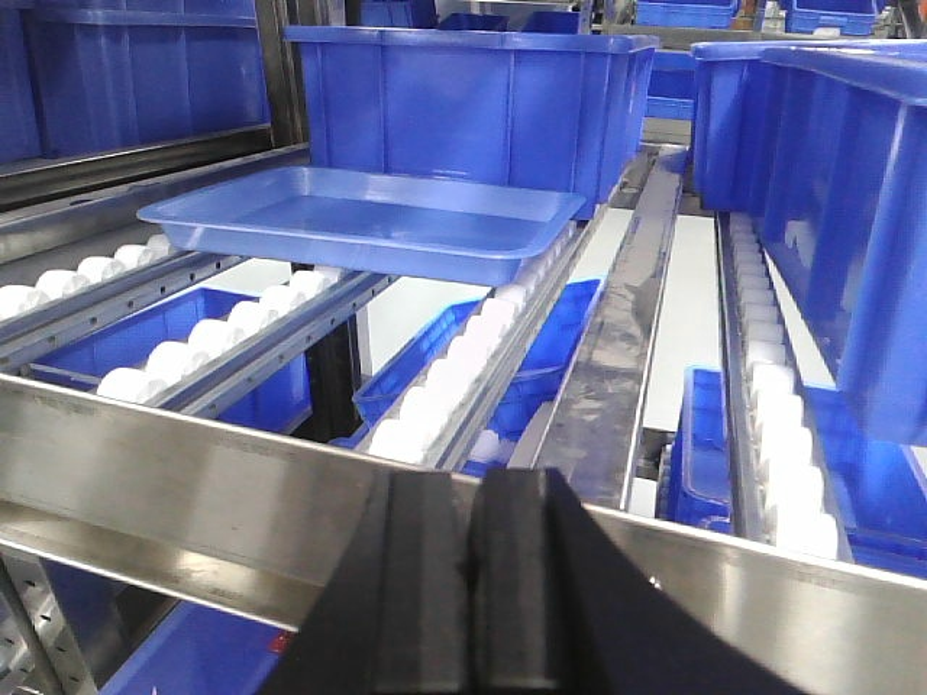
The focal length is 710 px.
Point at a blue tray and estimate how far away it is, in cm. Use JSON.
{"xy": [362, 219], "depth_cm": 68.0}
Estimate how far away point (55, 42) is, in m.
0.790
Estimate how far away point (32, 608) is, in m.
0.659
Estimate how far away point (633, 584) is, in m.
0.082
